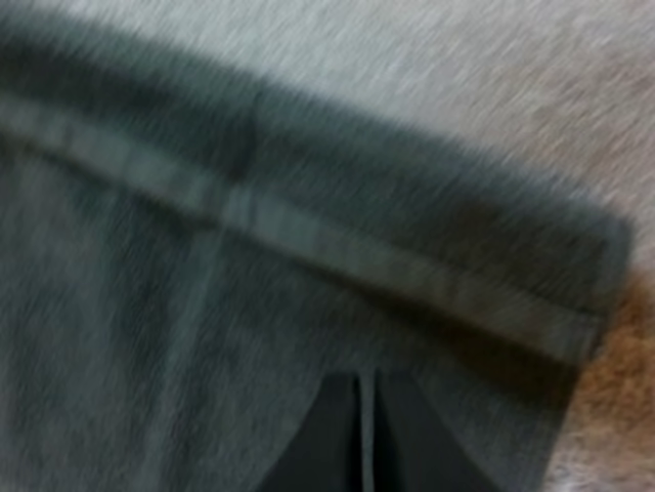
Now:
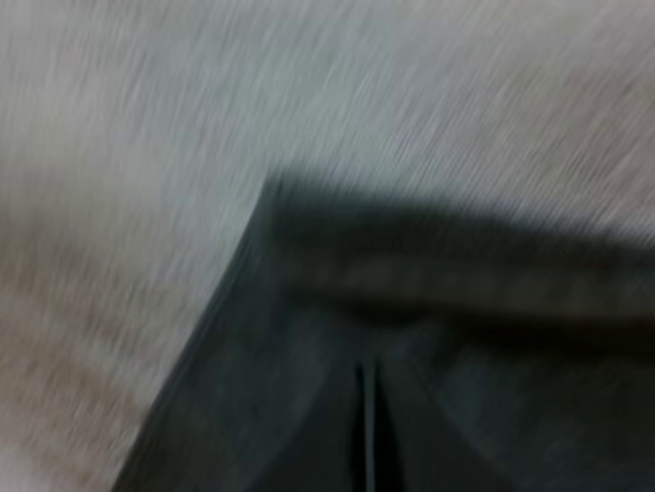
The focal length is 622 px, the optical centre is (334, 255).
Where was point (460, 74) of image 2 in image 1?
out of view
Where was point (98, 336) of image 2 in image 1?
out of view
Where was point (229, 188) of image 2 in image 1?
out of view
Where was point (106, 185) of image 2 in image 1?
out of view
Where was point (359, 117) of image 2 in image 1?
out of view
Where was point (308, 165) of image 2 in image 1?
out of view
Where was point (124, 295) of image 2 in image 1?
out of view
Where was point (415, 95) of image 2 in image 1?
out of view
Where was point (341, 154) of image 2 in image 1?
out of view
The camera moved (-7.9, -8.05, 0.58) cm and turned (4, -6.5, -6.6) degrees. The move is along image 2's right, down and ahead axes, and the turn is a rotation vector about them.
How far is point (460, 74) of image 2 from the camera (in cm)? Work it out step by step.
Match in image 1: out of view, so can't triangulate
Estimated depth ≈ 27.1 cm
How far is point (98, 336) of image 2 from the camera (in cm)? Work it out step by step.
Match in image 1: out of view, so can't triangulate
Estimated depth ≈ 31.4 cm
